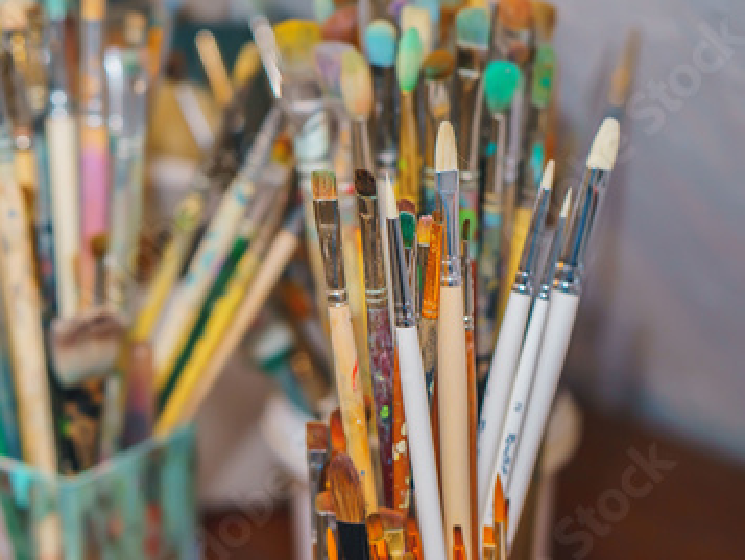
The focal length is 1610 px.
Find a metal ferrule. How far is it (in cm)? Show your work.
Location: (581, 232)
Edge pixels: (564, 291), (597, 170)
Size in the image = √((597 − 564)² + (291 − 170)²) = 125 px
Physical size ≈ 3.9 cm
Distance from the camera = focal length × physical size ÷ size in the image = 1610 × 3.9 ÷ 125 = 50.2 cm
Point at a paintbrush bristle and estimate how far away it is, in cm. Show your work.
Location: (345, 490)
Edge pixels: (337, 454), (355, 523)
Size in the image = √((355 − 337)² + (523 − 454)²) = 71 px
Physical size ≈ 2.2 cm
Distance from the camera = focal length × physical size ÷ size in the image = 1610 × 2.2 ÷ 71 = 49.9 cm
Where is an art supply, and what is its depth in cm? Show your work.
Location: (451, 352)
Edge pixels: (447, 126), (451, 540)
Size in the image = √((451 − 447)² + (540 − 126)²) = 414 px
Physical size ≈ 12.6 cm
Distance from the camera = focal length × physical size ÷ size in the image = 1610 × 12.6 ÷ 414 = 49.0 cm
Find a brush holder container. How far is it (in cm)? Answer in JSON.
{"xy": [46, 502], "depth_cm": 59.2}
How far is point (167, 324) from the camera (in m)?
0.63
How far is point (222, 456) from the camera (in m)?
0.71
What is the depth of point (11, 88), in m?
0.60
